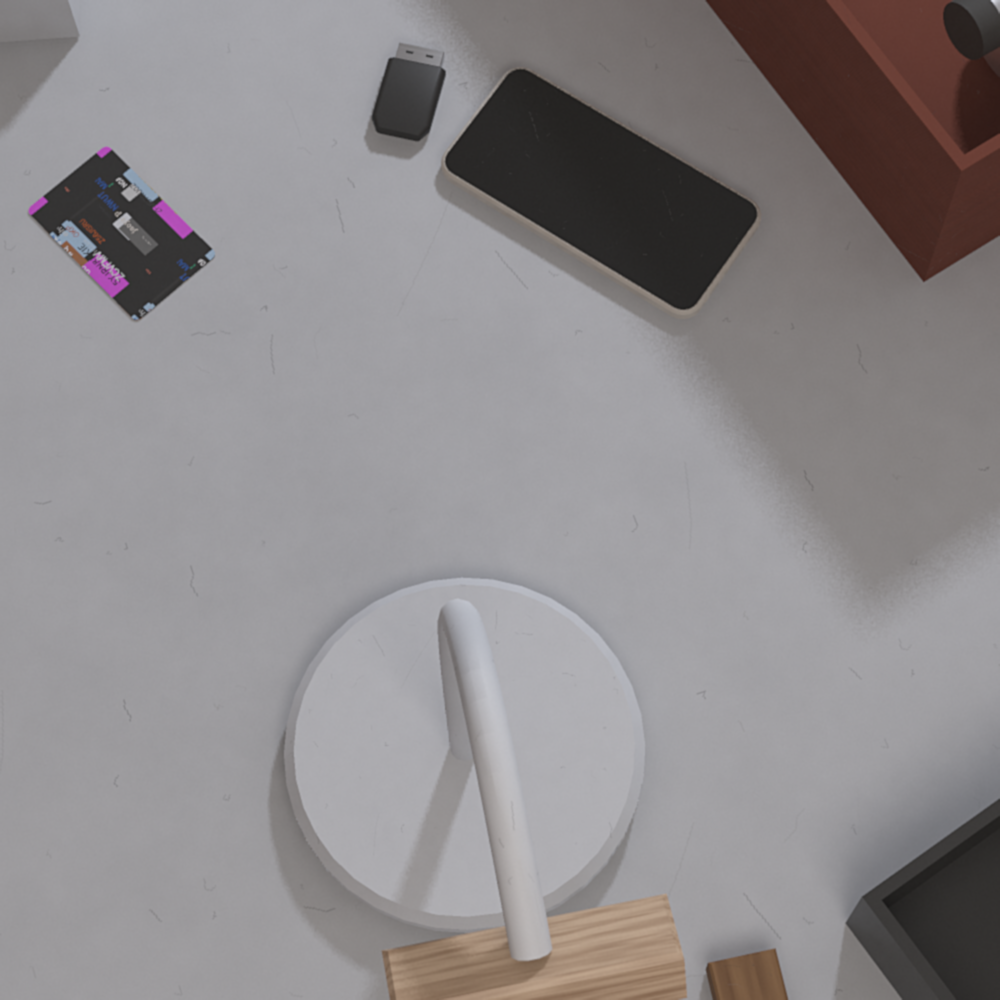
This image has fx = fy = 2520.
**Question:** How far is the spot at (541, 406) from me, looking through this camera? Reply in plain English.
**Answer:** Along the camera's viewing axis, the spot at (541, 406) is 1.24 m out.

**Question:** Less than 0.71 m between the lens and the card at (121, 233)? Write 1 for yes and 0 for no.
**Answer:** 0

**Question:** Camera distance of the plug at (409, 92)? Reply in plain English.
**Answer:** Along the camera's viewing axis, the plug at (409, 92) is 1.29 m out.

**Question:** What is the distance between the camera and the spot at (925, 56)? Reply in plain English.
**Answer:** The depth of the spot at (925, 56) is 1.30 m.

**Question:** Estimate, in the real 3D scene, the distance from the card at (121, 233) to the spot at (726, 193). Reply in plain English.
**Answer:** A string stretched from the card at (121, 233) to the spot at (726, 193) would measure 0.31 m.

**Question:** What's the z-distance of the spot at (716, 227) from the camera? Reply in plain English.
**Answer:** The camera sees the spot at (716, 227) at a depth of 1.26 m.

